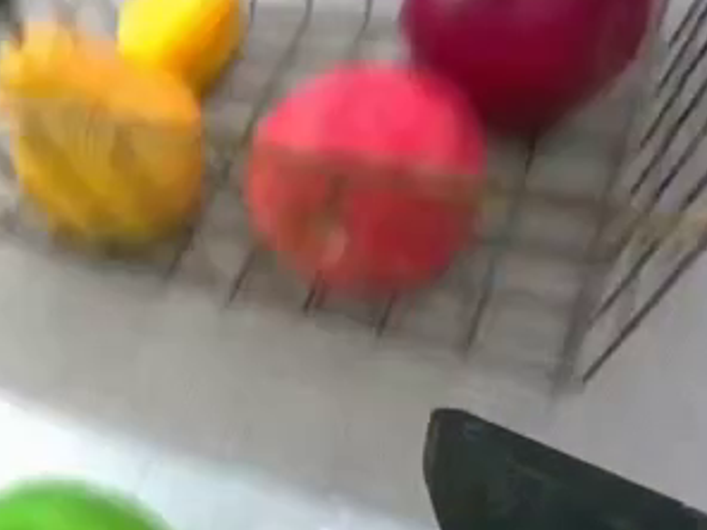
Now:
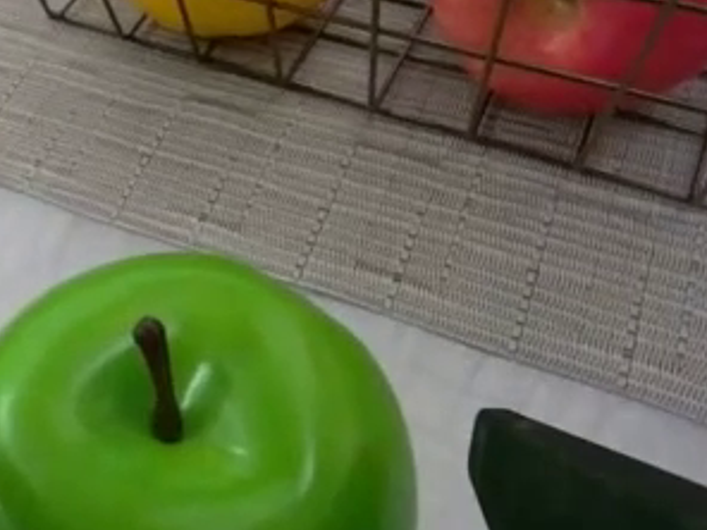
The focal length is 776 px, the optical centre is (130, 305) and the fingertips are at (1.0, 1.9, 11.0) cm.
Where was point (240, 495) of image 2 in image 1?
out of view
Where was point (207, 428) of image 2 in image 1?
out of view
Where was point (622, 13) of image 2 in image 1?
[367, 232]
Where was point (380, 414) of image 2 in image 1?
out of view
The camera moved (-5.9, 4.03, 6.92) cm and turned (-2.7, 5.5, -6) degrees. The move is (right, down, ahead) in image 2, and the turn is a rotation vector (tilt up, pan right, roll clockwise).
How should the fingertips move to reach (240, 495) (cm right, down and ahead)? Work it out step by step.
In image 1: out of view, so can't triangulate
Depth: about 10.2 cm
Right of the camera = (x - centre x) * depth / focal length = (240 - 130) * 10.2 / 776 = 1.4 cm
Down from the camera = (y - centre y) * depth / focal length = (495 - 305) * 10.2 / 776 = 2.5 cm
Offset = (right, down, depth) - fingertips = (1.4, 2.5, 10.2) - (1.0, 1.9, 11.0) = (0.4, 0.6, -0.8) cm
Between the fingers? yes
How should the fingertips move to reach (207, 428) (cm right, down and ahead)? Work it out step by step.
In image 1: out of view, so can't triangulate
Depth: about 10.8 cm
Right of the camera = (x - centre x) * depth / focal length = (207 - 130) * 10.8 / 776 = 1.1 cm
Down from the camera = (y - centre y) * depth / focal length = (428 - 305) * 10.8 / 776 = 1.7 cm
Offset = (right, down, depth) - fingertips = (1.1, 1.7, 10.8) - (1.0, 1.9, 11.0) = (0.1, -0.2, -0.2) cm
Between the fingers? yes
